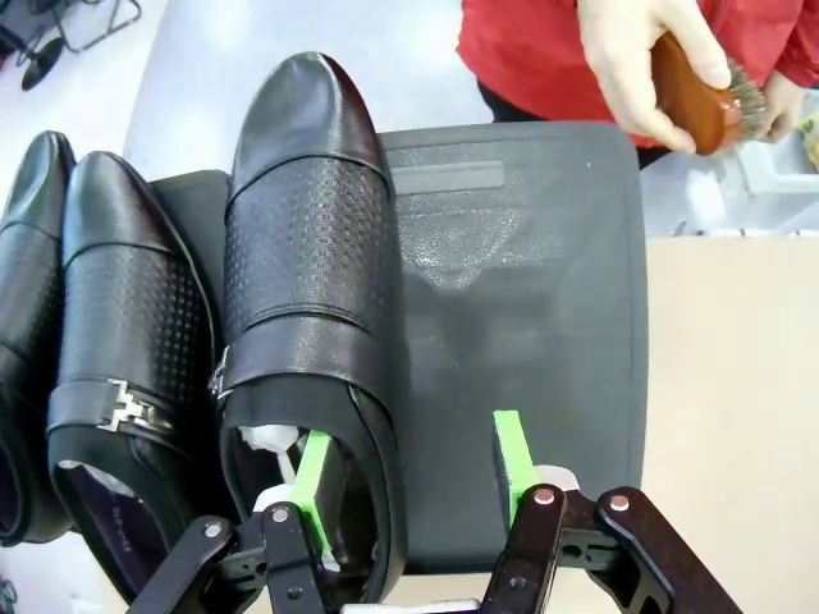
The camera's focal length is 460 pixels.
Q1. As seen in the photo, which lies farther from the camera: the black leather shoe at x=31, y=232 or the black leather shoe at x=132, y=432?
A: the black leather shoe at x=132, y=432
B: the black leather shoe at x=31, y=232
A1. B

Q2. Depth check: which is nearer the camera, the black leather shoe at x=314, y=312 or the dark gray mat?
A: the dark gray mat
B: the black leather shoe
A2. B

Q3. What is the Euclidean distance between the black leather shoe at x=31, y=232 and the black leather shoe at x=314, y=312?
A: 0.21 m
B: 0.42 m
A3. A

